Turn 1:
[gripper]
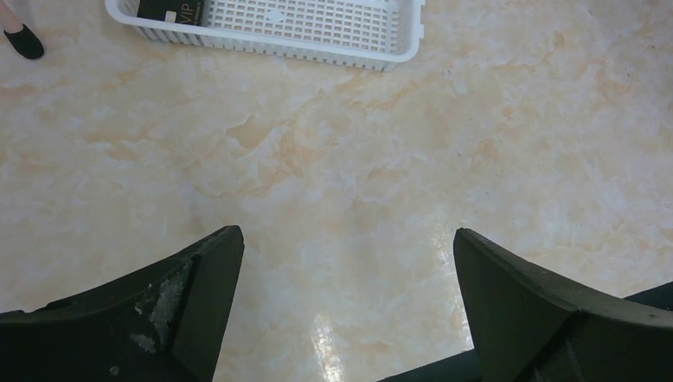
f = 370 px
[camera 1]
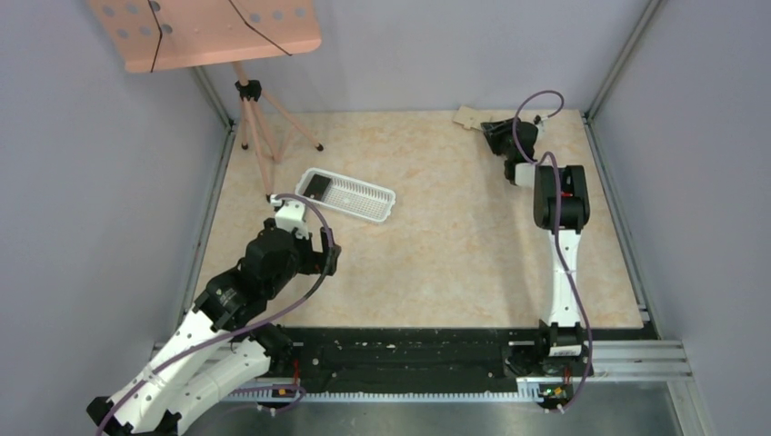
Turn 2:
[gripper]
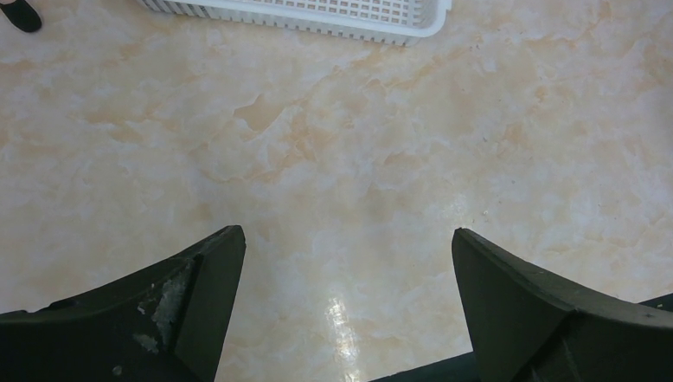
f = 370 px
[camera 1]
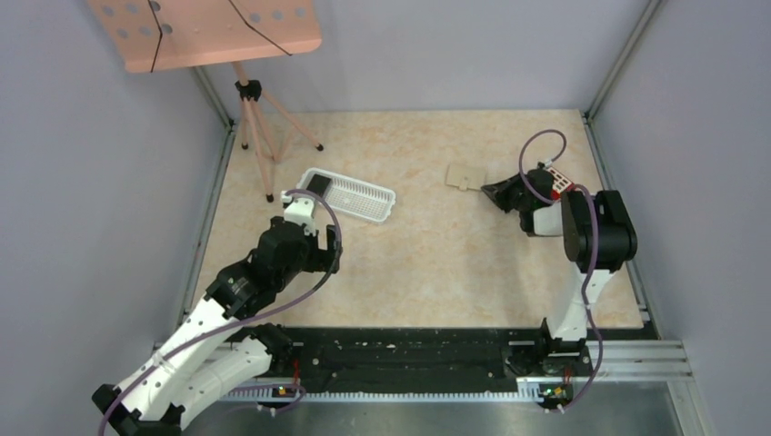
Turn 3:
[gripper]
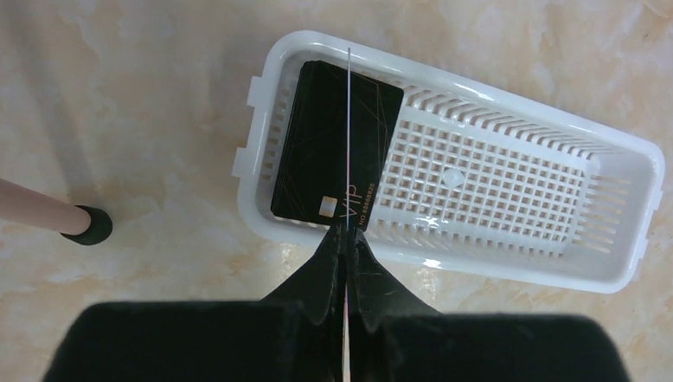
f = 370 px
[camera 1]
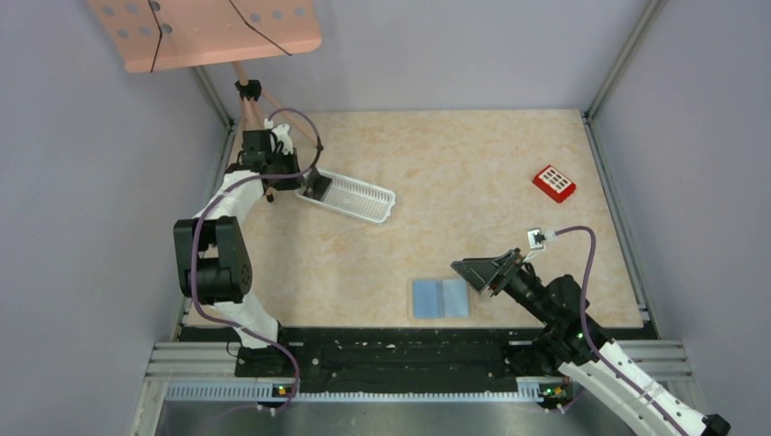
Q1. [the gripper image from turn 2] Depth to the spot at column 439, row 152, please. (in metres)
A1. 0.333 meters.

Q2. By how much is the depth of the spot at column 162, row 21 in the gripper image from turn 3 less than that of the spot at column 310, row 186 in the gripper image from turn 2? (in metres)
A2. 0.119 meters.

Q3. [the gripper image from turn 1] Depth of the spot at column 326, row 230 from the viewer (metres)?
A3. 0.340 meters.

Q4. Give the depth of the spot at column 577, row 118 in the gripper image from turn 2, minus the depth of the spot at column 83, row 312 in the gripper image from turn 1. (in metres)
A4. 0.276 meters.

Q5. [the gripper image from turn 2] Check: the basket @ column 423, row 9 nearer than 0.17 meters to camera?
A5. No.

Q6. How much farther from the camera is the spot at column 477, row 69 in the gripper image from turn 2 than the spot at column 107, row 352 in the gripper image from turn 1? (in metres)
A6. 0.274 meters.

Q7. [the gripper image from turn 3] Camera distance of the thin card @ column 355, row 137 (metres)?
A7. 0.209 meters.

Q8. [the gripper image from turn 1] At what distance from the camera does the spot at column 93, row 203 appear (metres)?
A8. 0.324 meters.

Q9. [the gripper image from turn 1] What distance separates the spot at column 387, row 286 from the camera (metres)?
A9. 0.337 meters.

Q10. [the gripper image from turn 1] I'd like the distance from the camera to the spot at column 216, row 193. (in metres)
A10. 0.336 meters.

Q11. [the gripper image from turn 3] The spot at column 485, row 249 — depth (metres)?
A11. 0.260 meters.

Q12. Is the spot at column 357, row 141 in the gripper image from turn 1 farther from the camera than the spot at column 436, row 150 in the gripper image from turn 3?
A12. Yes.

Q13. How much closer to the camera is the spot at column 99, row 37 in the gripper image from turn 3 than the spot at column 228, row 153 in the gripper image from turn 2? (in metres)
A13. 0.123 meters.

